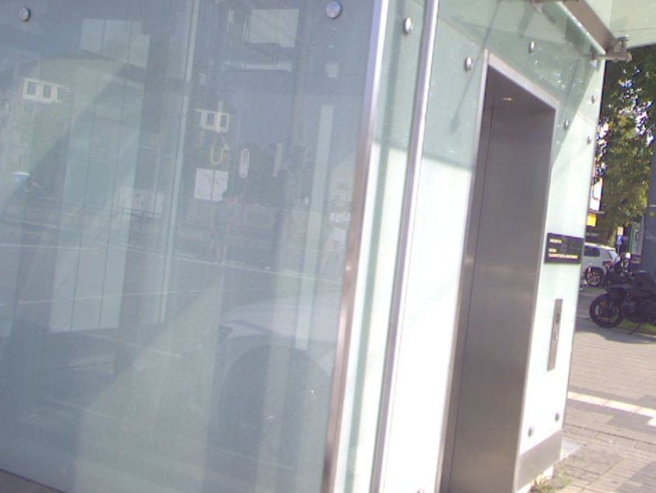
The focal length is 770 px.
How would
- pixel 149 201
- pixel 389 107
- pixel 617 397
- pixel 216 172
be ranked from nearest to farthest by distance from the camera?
1. pixel 389 107
2. pixel 216 172
3. pixel 149 201
4. pixel 617 397

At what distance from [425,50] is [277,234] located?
2.50ft

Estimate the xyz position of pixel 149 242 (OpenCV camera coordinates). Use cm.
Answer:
(-64, -2, 294)

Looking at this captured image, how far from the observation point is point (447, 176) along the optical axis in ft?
9.88

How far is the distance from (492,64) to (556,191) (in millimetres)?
1118

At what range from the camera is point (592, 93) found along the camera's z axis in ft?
14.7

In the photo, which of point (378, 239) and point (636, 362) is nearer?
point (378, 239)

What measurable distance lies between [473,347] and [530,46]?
1568mm

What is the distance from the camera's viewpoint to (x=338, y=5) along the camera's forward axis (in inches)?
99.2

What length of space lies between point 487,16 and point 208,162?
49.1 inches

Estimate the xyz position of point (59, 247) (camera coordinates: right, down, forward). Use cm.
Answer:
(-102, 0, 319)

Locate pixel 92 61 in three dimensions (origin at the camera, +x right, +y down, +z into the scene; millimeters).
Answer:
(-884, -682, 3109)

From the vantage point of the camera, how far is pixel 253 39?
8.87ft

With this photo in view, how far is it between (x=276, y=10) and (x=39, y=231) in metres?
1.34

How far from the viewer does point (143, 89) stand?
2.99m

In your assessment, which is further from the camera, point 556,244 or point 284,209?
point 556,244

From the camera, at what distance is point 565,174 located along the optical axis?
167 inches

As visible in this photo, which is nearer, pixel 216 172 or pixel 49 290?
pixel 216 172

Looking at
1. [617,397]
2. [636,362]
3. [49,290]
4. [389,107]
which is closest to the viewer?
[389,107]

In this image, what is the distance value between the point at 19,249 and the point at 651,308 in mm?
10721

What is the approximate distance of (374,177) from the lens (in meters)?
2.52

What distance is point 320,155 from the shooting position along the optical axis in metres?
2.56

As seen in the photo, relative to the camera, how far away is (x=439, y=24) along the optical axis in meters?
2.56
